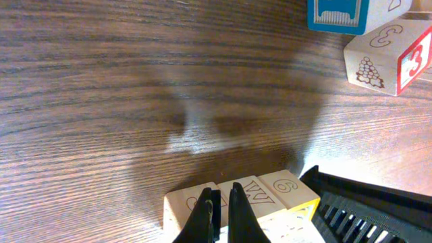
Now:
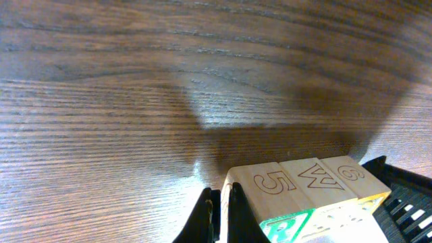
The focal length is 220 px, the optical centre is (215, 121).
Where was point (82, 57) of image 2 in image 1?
out of view
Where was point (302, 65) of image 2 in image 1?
[206, 97]
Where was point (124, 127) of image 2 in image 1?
[42, 175]
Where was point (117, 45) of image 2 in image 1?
[17, 107]
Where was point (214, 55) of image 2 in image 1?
[116, 102]
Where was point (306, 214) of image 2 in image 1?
hidden
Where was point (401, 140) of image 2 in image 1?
[336, 144]
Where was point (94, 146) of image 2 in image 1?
[14, 197]
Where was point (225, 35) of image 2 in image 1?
[121, 84]
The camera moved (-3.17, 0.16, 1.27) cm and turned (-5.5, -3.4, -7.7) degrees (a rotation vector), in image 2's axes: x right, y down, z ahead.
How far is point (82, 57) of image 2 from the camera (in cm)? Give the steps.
In image 1: out of view, so can't triangulate
Depth by eye ≈ 6.0 cm
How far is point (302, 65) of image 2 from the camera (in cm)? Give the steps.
In image 1: (206, 97)
Lens distortion: small
Without the rotation = (206, 97) rotated by (5.5, 3.4, 7.7) degrees = (224, 75)
Disparity in x = 224 − 302 = -78 px
Pixels from centre = 224 − 215 = 9 px
Depth = (focal length × move right − pixels from centre × move ahead) ÷ disparity = (220 × (-3.17) − 9 × 1.27) ÷ (-78) = (-697.4 − 11.43) ÷ (-78) = -708.83 ÷ (-78) = 9.1 cm
